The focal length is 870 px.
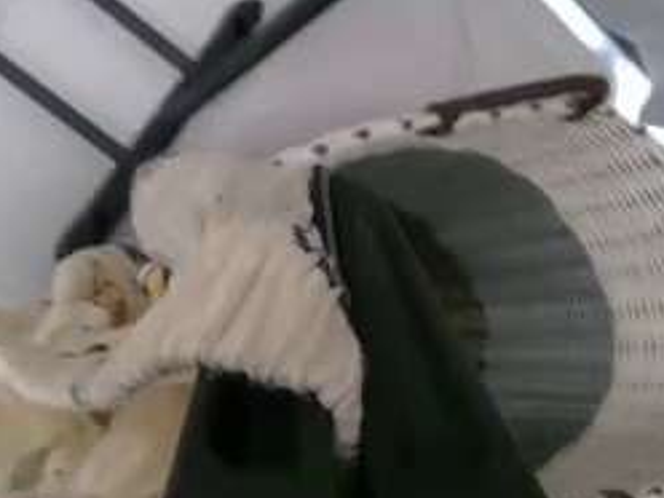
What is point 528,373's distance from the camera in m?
0.93

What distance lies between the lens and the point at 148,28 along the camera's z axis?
980 mm

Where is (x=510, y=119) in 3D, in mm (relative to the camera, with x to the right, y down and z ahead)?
(137, -103, 699)

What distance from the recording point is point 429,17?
1226mm

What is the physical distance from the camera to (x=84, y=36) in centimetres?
94.0

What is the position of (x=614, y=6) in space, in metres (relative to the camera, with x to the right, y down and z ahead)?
(0.419, -0.365, 1.342)

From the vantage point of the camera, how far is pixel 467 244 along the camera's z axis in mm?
936

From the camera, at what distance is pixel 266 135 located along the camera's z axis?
1.07 metres

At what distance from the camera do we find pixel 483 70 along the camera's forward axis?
1.26 metres

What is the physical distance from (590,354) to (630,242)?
130 millimetres

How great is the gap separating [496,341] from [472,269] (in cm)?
8.6

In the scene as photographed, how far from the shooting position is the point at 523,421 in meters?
0.89

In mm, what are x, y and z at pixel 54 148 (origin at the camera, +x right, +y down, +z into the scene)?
(-299, -108, 904)

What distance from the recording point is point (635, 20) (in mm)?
1349

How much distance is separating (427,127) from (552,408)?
15.72 inches

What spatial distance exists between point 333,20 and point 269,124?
0.18 meters
